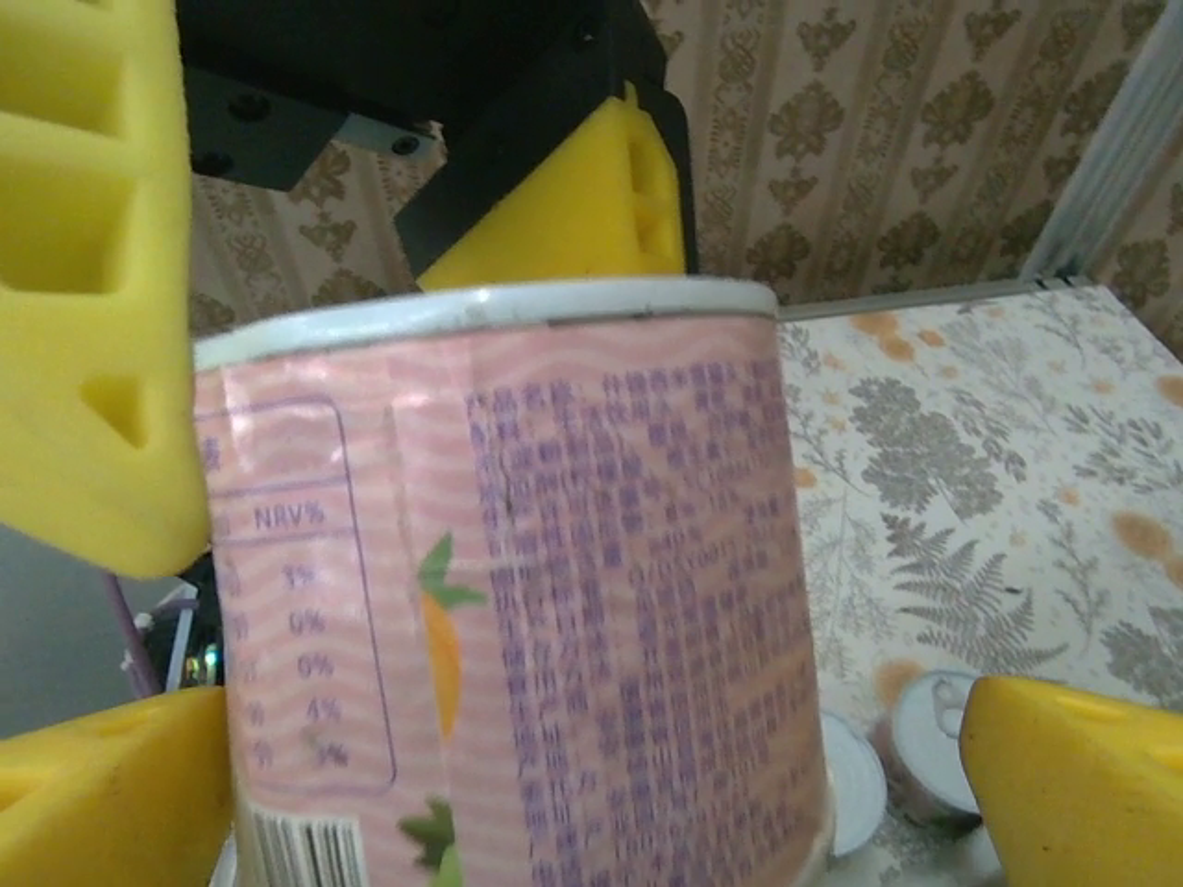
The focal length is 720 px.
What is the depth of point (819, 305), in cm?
76.9
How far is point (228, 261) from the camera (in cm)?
63.1
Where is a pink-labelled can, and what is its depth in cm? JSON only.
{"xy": [503, 507], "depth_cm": 5.7}
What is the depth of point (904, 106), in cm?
62.8
